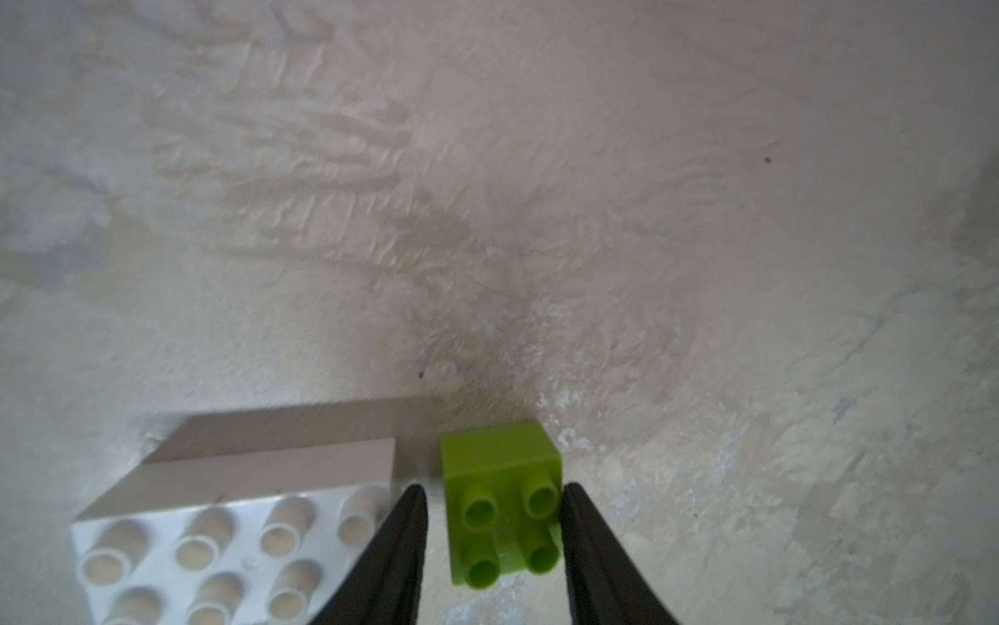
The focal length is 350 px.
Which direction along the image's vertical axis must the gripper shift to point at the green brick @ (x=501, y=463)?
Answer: Up
